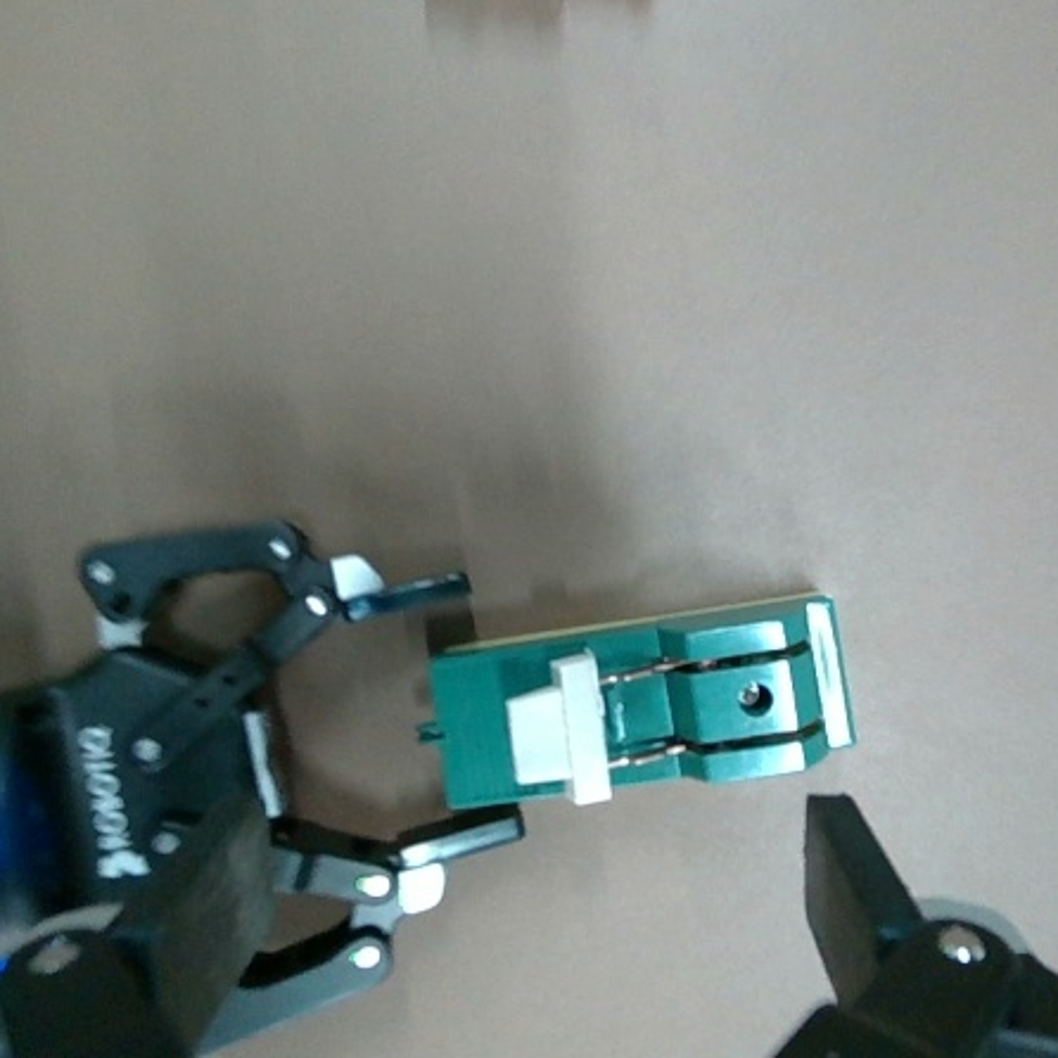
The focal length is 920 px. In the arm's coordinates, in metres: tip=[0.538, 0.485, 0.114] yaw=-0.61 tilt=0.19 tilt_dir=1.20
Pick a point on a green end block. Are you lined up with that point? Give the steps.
Green end block: at (722, 691)
Spot straight below the gripper: (565, 738)
Offset right in the image ≈ 0.042 m
Offset up in the image ≈ 0.012 m
Image right, in the arm's axes = (cos(yaw), sin(yaw)) = (cos(-0.61), sin(-0.61)) = (0.820, -0.573)
Image up, in the arm's axes = (-sin(yaw), cos(yaw)) = (0.573, 0.820)
Move = offset right × image right + offset up × image up = 0.042 × (0.820, -0.573) + 0.012 × (0.573, 0.820) = (0.041, -0.014) m
New position = tip + move = (0.538, 0.485) + (0.041, -0.014) = (0.579, 0.471) m
Length of the move = √(0.041² + (-0.014)²) = 0.043 m
Lined up (within 0.02 m)? 0.043 ≥ 0.02, so no
